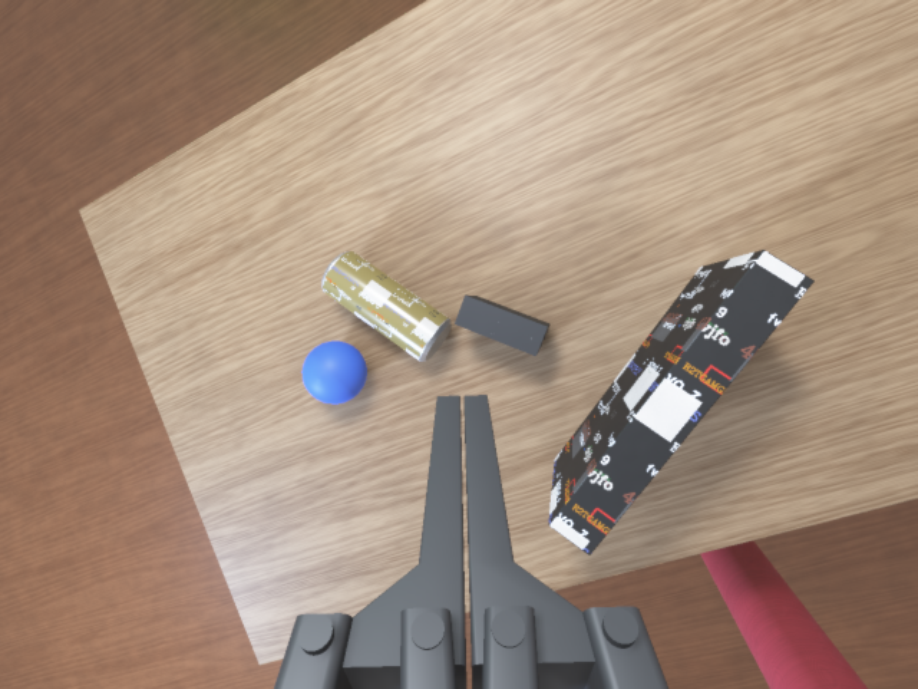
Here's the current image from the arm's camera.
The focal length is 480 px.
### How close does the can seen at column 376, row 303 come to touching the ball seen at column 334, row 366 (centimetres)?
3.0 centimetres

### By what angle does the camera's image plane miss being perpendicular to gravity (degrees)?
14 degrees

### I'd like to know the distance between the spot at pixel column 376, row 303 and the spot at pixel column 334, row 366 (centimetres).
7.6 centimetres

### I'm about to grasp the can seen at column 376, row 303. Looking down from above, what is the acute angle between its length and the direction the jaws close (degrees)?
35 degrees

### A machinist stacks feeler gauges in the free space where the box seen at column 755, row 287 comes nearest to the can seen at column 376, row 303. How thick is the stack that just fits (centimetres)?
16.5 centimetres

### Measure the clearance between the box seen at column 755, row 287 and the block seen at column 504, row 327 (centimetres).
7.7 centimetres

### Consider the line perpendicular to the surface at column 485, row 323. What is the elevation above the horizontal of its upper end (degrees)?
90 degrees

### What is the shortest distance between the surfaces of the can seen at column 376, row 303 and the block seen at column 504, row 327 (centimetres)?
1.3 centimetres

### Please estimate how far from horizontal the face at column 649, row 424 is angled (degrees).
0 degrees

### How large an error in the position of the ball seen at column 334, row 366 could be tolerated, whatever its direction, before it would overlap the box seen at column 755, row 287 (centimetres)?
21.3 centimetres

